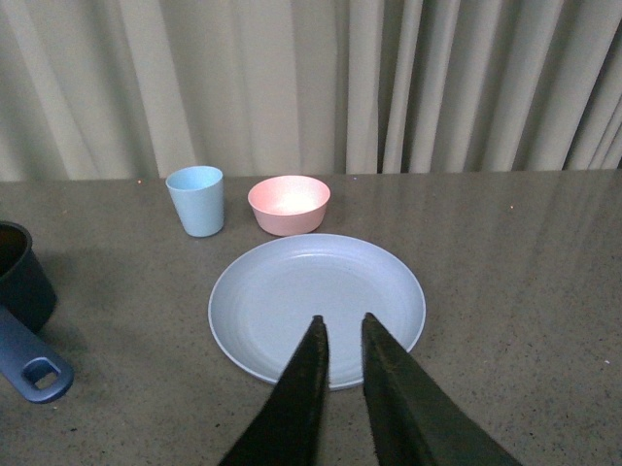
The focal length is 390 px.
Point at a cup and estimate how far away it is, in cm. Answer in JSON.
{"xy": [201, 213], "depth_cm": 52.1}
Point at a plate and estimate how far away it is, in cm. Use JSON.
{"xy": [293, 279], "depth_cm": 45.8}
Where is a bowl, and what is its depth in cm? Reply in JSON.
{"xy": [288, 203], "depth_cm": 60.0}
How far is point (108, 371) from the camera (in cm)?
36.4
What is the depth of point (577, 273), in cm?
47.1
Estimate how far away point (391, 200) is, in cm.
63.0
